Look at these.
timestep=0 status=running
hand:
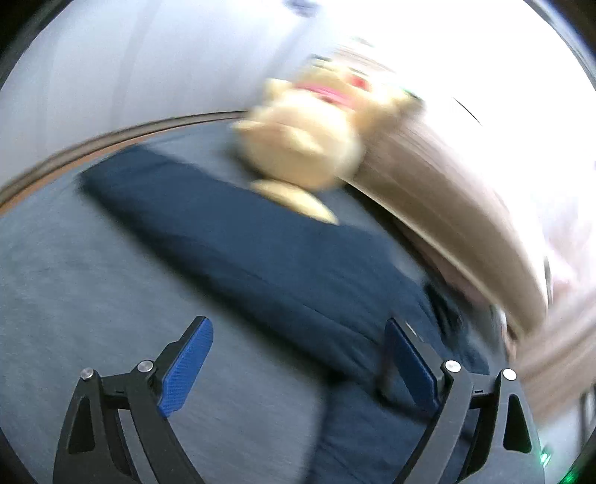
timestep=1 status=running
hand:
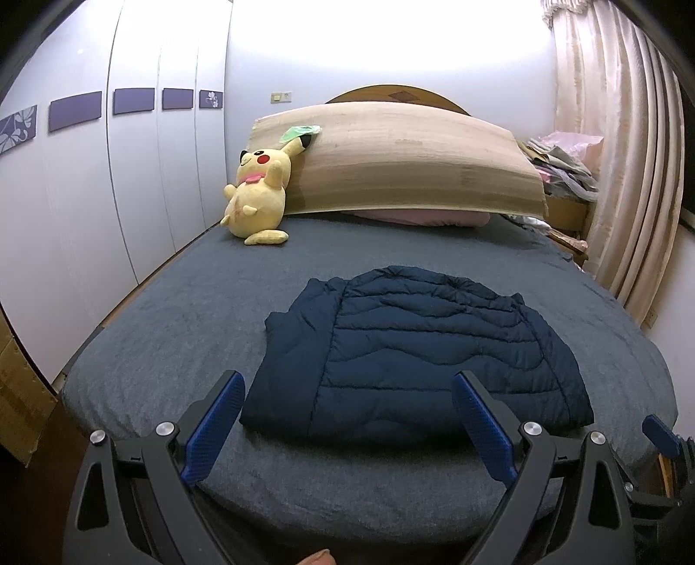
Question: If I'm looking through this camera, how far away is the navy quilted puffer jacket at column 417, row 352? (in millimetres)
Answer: 334

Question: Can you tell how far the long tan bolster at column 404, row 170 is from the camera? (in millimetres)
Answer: 814

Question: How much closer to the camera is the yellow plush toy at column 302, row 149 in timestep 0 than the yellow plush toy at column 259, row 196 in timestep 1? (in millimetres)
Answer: 387

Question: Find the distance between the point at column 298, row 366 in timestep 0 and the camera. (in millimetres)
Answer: 190

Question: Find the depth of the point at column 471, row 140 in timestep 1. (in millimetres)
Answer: 809

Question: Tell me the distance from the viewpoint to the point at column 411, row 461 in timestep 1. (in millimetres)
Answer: 254

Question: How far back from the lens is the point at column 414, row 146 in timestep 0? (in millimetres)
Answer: 463

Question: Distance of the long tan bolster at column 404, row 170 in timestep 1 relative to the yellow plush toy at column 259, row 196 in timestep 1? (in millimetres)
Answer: 484

